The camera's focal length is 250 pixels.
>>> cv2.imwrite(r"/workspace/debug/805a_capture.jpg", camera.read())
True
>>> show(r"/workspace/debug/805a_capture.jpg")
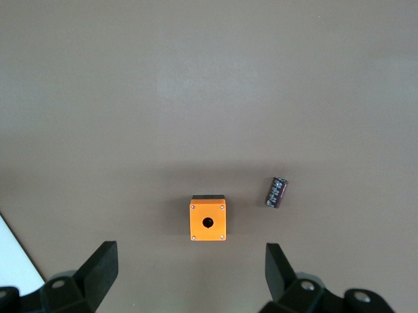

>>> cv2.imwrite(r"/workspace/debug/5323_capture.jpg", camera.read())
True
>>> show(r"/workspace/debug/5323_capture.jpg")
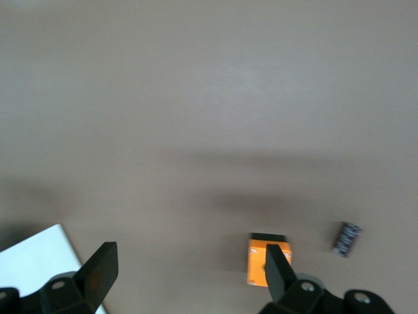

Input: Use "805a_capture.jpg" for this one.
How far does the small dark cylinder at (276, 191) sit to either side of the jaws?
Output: 15.1cm to the right
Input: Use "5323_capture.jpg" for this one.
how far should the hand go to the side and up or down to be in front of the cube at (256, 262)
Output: 9.8cm to the right, then 16.5cm down
